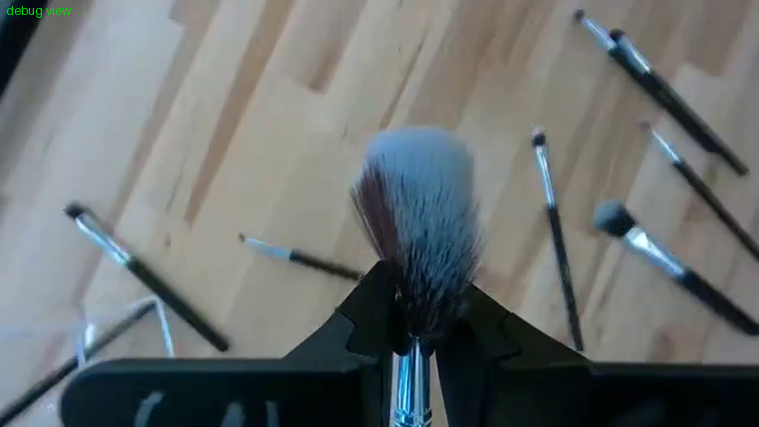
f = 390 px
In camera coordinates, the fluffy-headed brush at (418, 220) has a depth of 7.7 centimetres.
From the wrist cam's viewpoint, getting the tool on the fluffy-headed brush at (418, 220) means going up.
